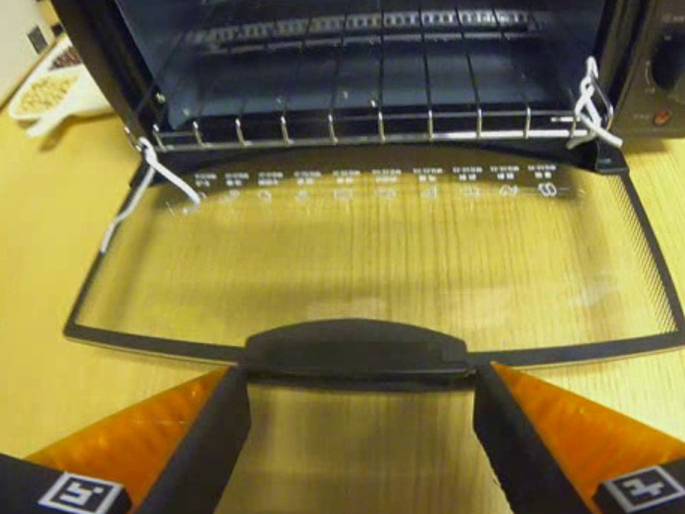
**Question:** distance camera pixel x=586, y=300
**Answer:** In this image, the depth of pixel x=586, y=300 is roughly 22.7cm.

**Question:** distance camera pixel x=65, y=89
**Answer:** In this image, the depth of pixel x=65, y=89 is roughly 33.9cm.

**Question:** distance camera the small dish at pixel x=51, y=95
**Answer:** In this image, the depth of the small dish at pixel x=51, y=95 is roughly 33.8cm.

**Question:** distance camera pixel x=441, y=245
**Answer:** In this image, the depth of pixel x=441, y=245 is roughly 25.3cm.

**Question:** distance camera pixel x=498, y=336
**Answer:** In this image, the depth of pixel x=498, y=336 is roughly 22.5cm.

